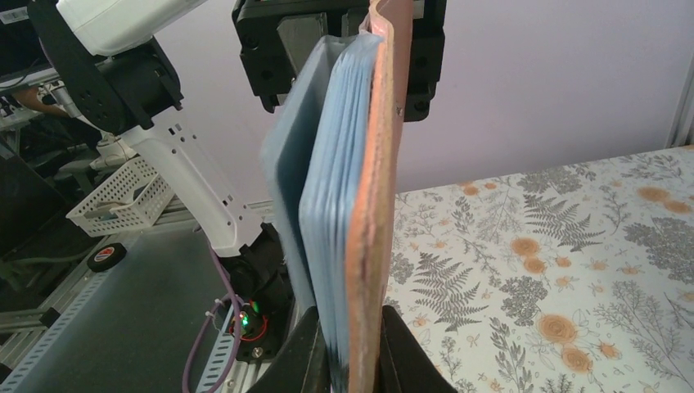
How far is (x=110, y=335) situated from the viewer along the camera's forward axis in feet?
1.993

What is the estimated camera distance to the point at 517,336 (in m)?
0.438

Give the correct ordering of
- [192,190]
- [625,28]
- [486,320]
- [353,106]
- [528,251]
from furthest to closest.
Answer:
[625,28]
[528,251]
[486,320]
[192,190]
[353,106]

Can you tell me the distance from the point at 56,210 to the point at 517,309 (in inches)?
91.97

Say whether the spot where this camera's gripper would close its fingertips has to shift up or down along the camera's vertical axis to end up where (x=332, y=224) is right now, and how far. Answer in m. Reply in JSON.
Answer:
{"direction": "up", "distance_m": 0.030}

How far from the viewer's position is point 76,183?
6.416 ft

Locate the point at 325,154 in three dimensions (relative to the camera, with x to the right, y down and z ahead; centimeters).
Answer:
(-0.4, -0.9, 6.6)

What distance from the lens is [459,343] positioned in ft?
1.473

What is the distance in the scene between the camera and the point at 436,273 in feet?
1.807

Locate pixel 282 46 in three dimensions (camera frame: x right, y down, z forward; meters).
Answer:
(-0.031, -0.072, 0.165)

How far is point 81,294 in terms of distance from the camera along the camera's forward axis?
725 millimetres

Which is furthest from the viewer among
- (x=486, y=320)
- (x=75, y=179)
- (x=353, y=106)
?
(x=75, y=179)

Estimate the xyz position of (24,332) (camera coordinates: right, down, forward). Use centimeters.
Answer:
(-62.6, 25.5, 67.2)

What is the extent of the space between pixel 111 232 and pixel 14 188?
1.357 metres

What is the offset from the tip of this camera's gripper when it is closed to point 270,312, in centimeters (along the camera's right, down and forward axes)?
(-12.2, 13.9, 44.3)

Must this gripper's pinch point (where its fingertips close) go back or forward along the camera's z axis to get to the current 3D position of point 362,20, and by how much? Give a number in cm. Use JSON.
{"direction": "forward", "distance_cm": 5.2}

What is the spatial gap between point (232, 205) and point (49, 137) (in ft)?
10.331

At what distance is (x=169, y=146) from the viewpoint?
0.383 m

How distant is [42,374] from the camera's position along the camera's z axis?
1.884 feet

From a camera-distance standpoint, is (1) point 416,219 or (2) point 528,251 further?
(1) point 416,219

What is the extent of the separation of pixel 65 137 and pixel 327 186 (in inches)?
138.85

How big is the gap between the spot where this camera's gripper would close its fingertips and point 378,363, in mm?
24

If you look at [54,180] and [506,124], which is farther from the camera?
[54,180]

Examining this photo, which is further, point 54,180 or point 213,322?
point 54,180

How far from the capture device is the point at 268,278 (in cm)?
49.1

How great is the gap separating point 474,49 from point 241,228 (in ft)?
1.631

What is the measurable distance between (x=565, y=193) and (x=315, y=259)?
0.683 metres
